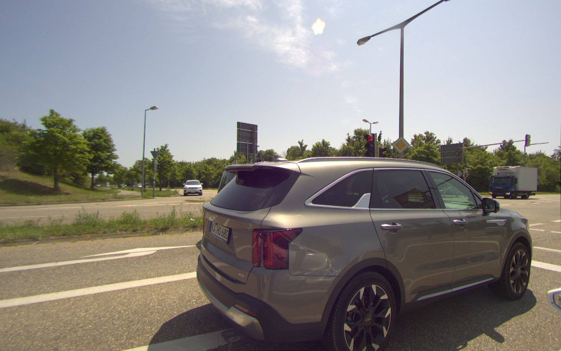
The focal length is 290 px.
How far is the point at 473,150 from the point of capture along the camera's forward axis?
2328 inches

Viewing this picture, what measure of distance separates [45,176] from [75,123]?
7.10m

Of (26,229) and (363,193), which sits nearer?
(363,193)

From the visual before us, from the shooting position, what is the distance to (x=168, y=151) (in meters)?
40.6

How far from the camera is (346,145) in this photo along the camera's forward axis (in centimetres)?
6016

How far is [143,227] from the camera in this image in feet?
24.3

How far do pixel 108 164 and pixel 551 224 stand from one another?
39977mm

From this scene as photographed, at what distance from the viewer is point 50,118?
25.5 meters

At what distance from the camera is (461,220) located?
3042 millimetres

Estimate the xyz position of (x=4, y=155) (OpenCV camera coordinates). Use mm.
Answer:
(-26156, -2000, 27062)

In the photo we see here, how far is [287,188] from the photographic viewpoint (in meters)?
2.25

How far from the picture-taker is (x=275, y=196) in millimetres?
2157

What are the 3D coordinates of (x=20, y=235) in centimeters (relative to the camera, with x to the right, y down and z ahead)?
(-561, 119, 615)

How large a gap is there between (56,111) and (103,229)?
26.3 m

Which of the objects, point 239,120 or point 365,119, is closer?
point 239,120

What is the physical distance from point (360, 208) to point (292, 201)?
675 mm

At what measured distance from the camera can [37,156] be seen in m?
25.0

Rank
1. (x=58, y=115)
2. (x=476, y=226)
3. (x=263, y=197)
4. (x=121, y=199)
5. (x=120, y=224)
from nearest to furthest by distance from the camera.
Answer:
1. (x=263, y=197)
2. (x=476, y=226)
3. (x=120, y=224)
4. (x=121, y=199)
5. (x=58, y=115)

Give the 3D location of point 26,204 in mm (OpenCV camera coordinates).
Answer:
(-12793, 1289, 14380)

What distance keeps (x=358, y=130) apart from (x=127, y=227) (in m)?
62.8

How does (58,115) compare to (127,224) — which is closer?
(127,224)

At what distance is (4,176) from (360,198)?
32333 mm

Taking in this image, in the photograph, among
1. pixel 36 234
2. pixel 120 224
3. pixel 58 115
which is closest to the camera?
pixel 36 234
